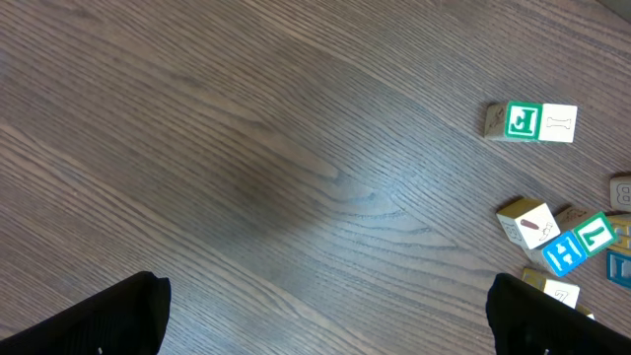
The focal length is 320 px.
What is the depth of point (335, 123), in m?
0.29
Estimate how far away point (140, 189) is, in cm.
29.3
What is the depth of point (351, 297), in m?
0.30
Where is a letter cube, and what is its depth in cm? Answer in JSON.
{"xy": [526, 218], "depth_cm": 27.0}
